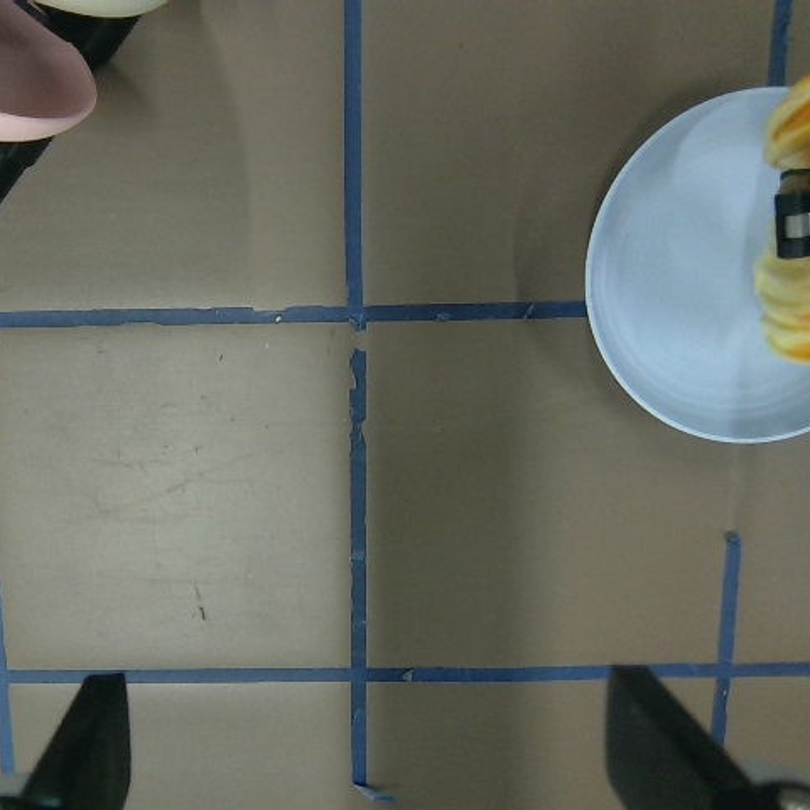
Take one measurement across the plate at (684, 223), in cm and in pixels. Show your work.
True size ~ 19.0 cm
Edge pixels: (672, 120), (729, 441)
Apparent size = sqrt((729 - 672)**2 + (441 - 120)**2) = 326 px
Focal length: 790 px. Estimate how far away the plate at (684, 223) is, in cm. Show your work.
Depth = focal length * true size / apparent size = 790 * 19.0 / 326 = 46.0 cm
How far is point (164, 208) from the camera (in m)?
0.474
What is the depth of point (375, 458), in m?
0.504
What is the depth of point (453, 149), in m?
0.463
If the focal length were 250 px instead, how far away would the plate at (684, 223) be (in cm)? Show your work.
Depth = focal length * true size / apparent size = 250 * 19.0 / 326 = 14.6 cm
